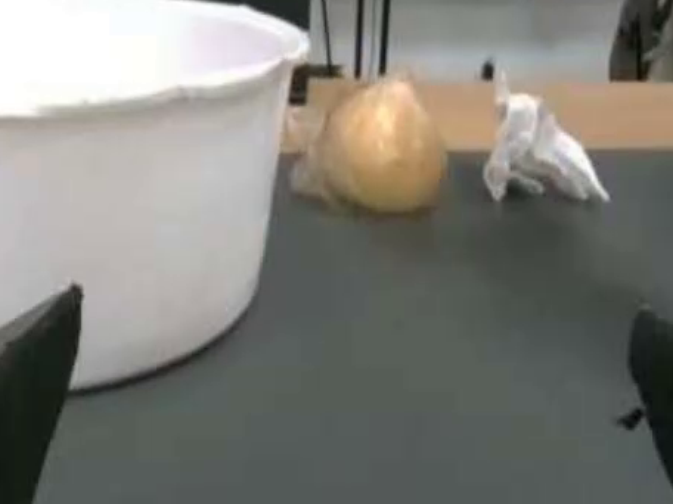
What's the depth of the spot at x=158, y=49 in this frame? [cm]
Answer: The depth is 42.1 centimetres.
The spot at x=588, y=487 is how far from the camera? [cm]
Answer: Its depth is about 25.7 centimetres.
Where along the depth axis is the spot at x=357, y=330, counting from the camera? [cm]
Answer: Around 33.7 centimetres.
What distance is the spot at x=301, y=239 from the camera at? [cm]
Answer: The spot at x=301, y=239 sits about 42.1 centimetres away.
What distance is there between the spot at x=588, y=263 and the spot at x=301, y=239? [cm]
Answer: Looks like 16.5 centimetres.
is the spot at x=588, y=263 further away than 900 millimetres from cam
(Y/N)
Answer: N
